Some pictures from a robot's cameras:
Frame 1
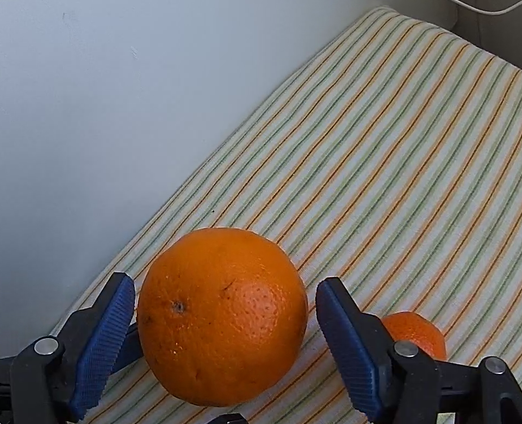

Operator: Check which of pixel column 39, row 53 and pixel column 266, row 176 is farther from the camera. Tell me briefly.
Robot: Pixel column 266, row 176, I'd say.
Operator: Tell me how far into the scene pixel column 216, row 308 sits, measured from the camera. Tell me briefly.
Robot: Approximately 102 millimetres.
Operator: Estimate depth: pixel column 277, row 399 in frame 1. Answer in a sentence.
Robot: I'd estimate 117 millimetres.
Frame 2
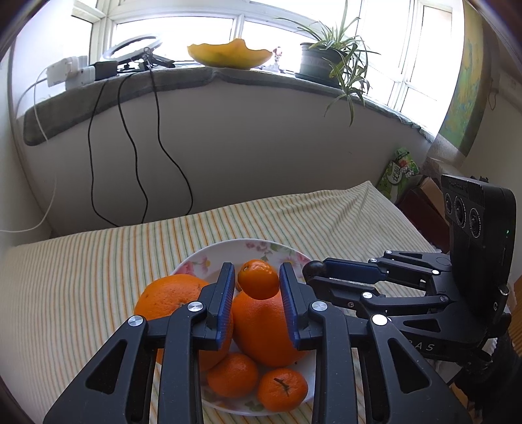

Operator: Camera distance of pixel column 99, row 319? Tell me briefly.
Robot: 145 millimetres, roughly.
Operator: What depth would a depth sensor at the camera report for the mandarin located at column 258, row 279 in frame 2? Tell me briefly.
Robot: 118 millimetres.
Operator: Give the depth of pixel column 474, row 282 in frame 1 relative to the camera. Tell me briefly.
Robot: Estimated at 106 millimetres.
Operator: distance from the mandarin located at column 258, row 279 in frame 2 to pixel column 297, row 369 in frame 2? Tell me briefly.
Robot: approx 106 millimetres
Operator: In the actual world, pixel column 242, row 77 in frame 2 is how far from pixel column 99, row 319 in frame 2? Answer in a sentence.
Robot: It comes to 437 millimetres.
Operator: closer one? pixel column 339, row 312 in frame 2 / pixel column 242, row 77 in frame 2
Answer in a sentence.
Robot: It looks like pixel column 339, row 312 in frame 2 is nearer.
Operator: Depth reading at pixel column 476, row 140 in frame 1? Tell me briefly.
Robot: Close to 124 millimetres.
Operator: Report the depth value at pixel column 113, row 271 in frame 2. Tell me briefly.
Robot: Roughly 190 millimetres.
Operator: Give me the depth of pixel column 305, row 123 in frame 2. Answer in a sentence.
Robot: The camera is 439 millimetres from pixel column 305, row 123 in frame 2.
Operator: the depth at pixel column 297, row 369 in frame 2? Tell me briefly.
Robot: 139 millimetres, roughly.
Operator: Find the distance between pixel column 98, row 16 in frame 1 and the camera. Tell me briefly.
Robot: About 101 millimetres.
